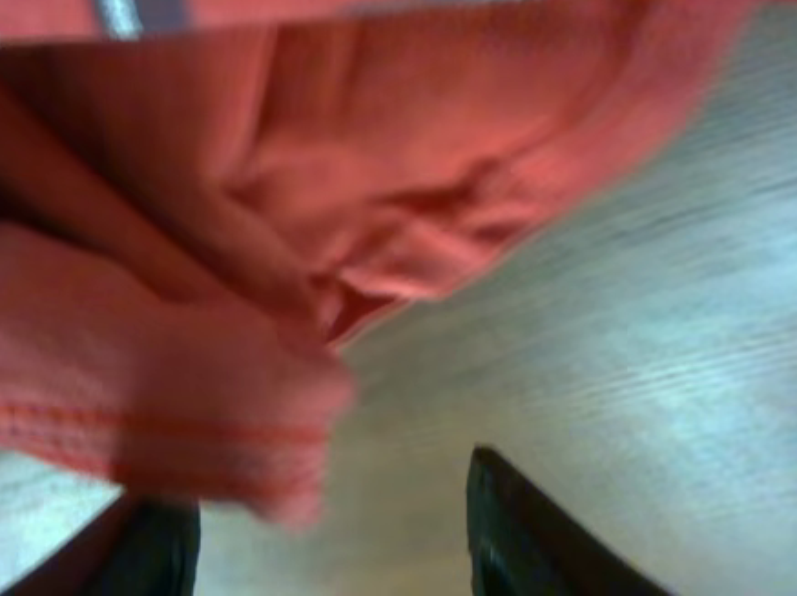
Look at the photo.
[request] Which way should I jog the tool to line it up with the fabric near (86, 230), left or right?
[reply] left
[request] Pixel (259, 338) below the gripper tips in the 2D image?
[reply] no
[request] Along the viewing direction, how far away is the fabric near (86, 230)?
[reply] approx. 0.086 m
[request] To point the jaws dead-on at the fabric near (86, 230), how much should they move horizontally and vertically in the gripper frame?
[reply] left by 0.036 m, then up by 0.039 m
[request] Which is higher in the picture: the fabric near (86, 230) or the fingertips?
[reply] the fabric near (86, 230)
